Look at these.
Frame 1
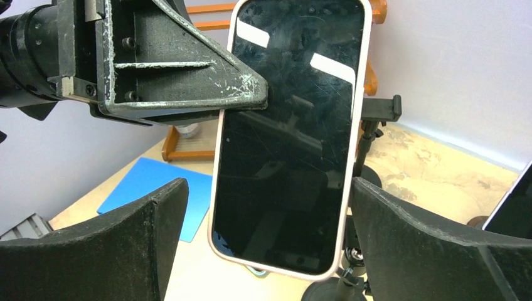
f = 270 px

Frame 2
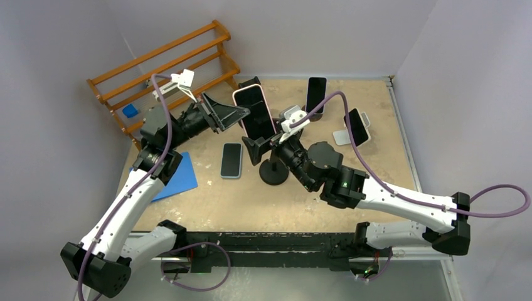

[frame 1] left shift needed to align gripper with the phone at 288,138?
No
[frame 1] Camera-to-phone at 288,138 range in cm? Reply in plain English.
Roughly 14.3 cm from the viewpoint.
